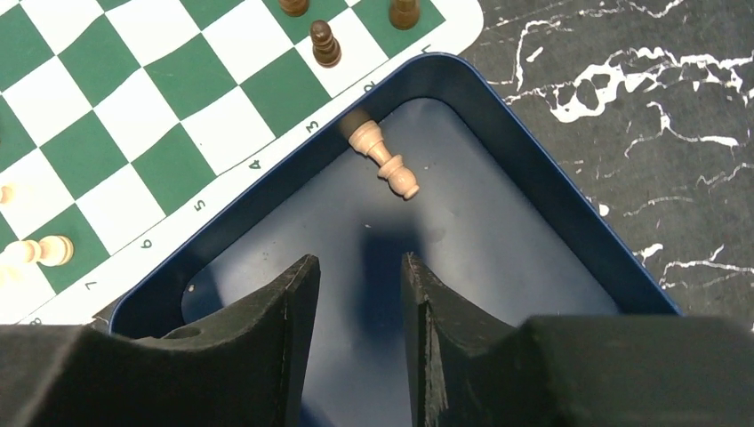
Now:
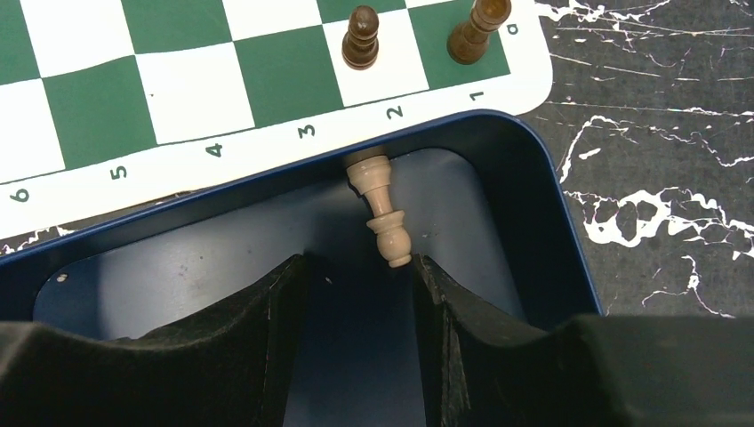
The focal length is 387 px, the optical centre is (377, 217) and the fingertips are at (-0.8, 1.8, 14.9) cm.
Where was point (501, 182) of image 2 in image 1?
[463, 104]
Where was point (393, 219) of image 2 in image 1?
[394, 162]
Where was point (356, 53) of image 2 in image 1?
[325, 56]
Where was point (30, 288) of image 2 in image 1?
[176, 299]
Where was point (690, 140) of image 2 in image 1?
[618, 8]
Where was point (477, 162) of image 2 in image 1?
[443, 97]
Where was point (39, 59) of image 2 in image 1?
[123, 150]
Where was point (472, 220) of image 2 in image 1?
[458, 142]
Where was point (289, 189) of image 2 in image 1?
[315, 171]
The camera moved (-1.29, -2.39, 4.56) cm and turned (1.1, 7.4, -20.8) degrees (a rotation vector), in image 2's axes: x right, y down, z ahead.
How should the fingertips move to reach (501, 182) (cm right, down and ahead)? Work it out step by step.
Same point in image 1: (463, 104)
Lens distortion: small
Without the rotation = (463, 104) rotated by (-1.1, -7.4, 20.8) degrees = (444, 143)
Disparity in x = 444 − 501 = -57 px
Pixels from centre = 444 − 377 = 67 px
Depth = (focal length × move right − pixels from centre × move ahead) / disparity = (387 × (-1.29) − 67 × 4.56) / (-57) = (-499.23 − 305.52) / (-57) = -804.75 / (-57) = 14.1 cm
Right of the camera = (x − centre x) × depth / focal length = (501 − 377) × 14.1 / 387 = 4.5 cm
Down from the camera = (y − centre y) × depth / focal length = (182 − 217) × 14.1 / 387 = -1.3 cm
Offset = (right, down, depth) − fingertips = (4.5, -1.3, 14.1) − (-0.8, 1.8, 14.9) = (5.3, -3.1, -0.8) cm
Would the fingertips close on that exact spot? no
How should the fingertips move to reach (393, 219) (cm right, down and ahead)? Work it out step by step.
Same point in image 1: (394, 162)
Lens distortion: small
Without the rotation = (394, 162) rotated by (-1.1, -7.4, 20.8) degrees = (362, 170)
Disparity in y = 170 − 219 = -49 px
Pixels from centre = 170 − 217 = -47 px
Depth = (focal length × move down − pixels from centre × move ahead) / disparity = (387 × (-2.39) − (-47) × 4.56) / (-49) = (-924.93 − (-214.32)) / (-49) = -710.61 / (-49) = 14.5 cm
Right of the camera = (x − centre x) × depth / focal length = (393 − 377) × 14.5 / 387 = 0.6 cm
Down from the camera = (y − centre y) × depth / focal length = (219 − 217) × 14.5 / 387 = 0.1 cm
Offset = (right, down, depth) − fingertips = (0.6, 0.1, 14.5) − (-0.8, 1.8, 14.9) = (1.4, -1.7, -0.4) cm
Would the fingertips close on that exact spot? maybe
